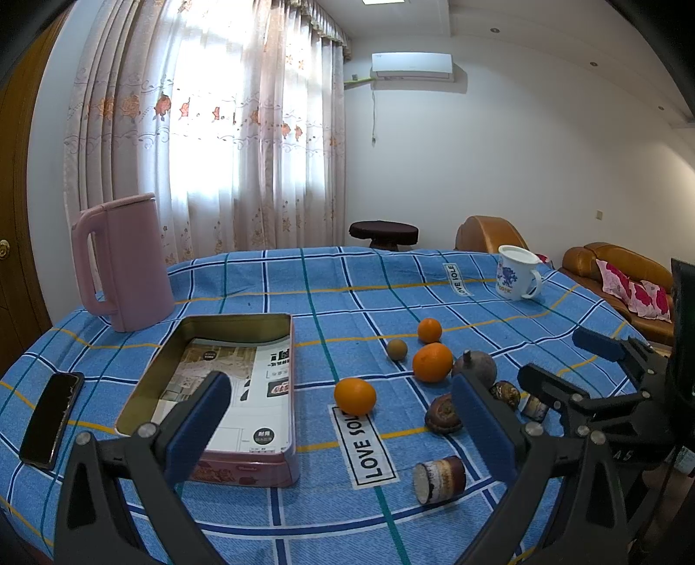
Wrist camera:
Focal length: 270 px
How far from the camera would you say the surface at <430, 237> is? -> The surface at <430, 237> sits about 251.4 centimeters away.
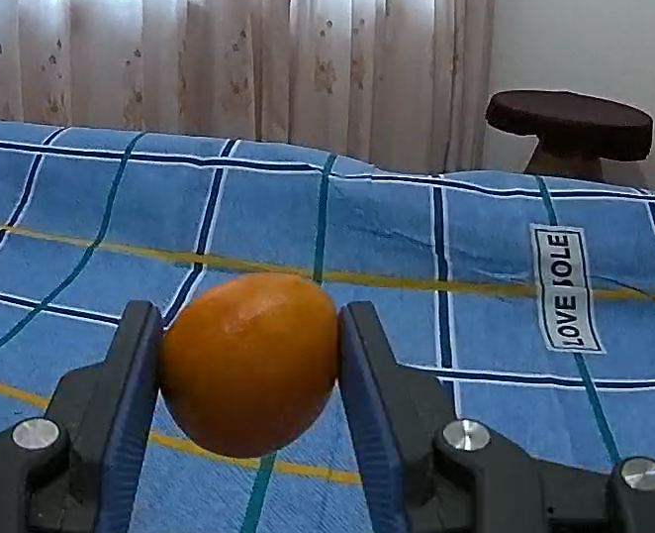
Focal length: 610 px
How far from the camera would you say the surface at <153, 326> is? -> The surface at <153, 326> sits about 11.2 centimeters away.
